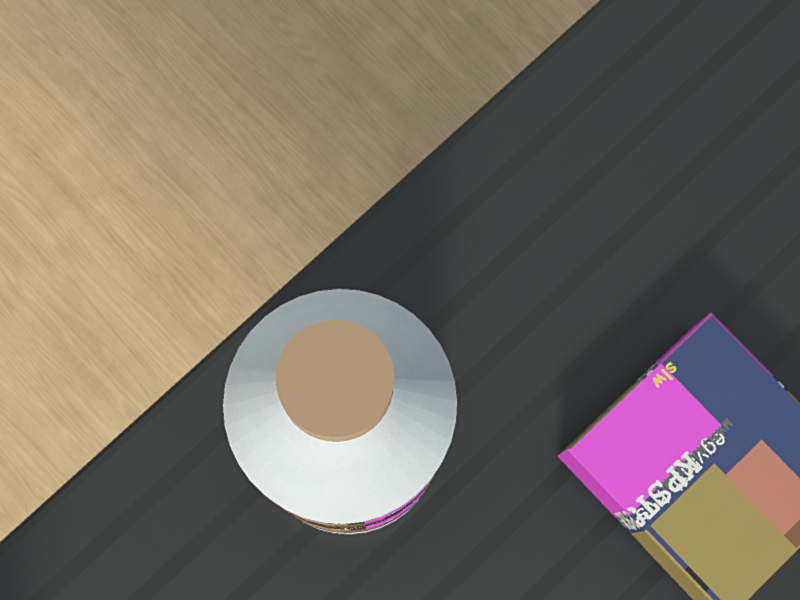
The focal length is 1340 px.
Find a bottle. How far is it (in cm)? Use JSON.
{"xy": [340, 409], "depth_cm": 33.8}
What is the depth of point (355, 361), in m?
0.341
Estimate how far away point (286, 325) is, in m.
0.381
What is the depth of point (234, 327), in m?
1.455
